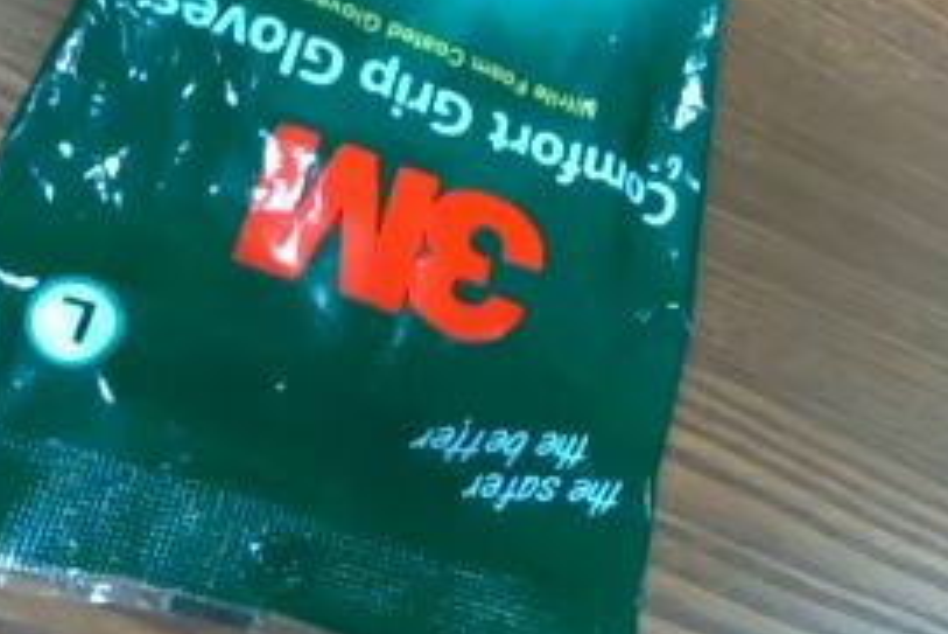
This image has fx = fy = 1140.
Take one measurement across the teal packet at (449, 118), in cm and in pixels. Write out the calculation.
Actual size ≈ 13.3 cm
Endpoints: (69, 28), (705, 180)
Size in the image = sqrt((705 - 69)^2 + (180 - 28)^2) = 654 px
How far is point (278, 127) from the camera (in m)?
0.216
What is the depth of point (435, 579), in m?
0.213
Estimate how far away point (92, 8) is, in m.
0.212
